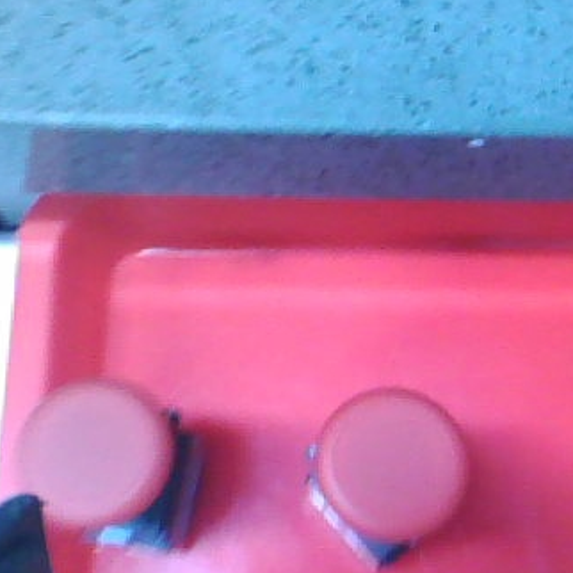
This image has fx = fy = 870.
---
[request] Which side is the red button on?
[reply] left
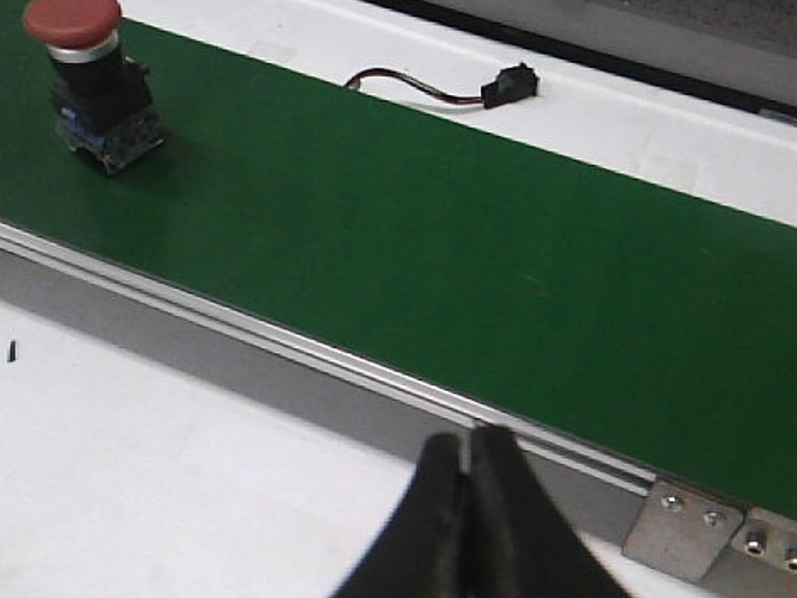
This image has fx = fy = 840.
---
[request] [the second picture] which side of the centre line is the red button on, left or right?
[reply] left
